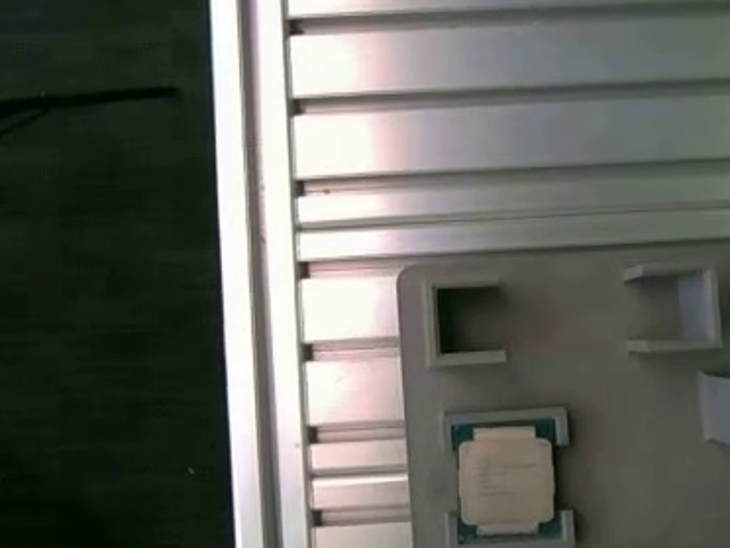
Q1. ok so the spot at 134,527 and the spot at 652,73, which one is further away from the camera in this shot
A1. The spot at 134,527 is farther.

Q2. How far from the camera would you say the spot at 130,124 is (cm)?
A2. About 129.5 cm from the camera.

Q3. What depth does the camera see the spot at 344,71 at (cm)?
A3. About 39.0 cm from the camera.

